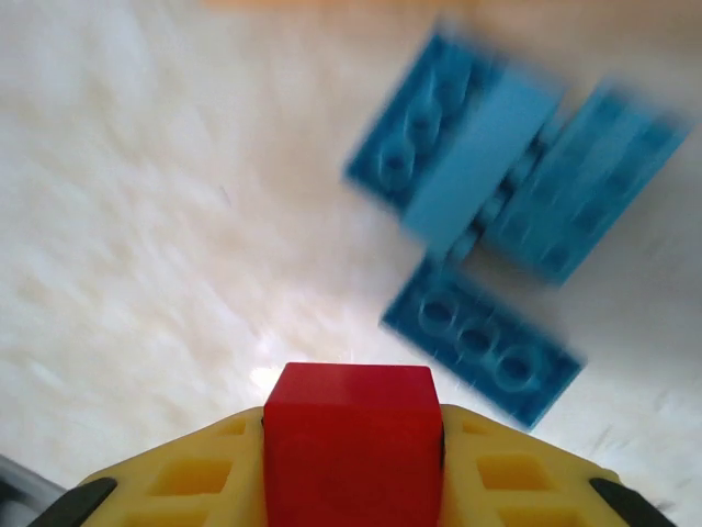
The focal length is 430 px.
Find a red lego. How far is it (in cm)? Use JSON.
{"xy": [354, 441], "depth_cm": 7.6}
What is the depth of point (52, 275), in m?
0.235
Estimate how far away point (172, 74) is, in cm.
21.1
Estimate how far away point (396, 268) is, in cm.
18.1
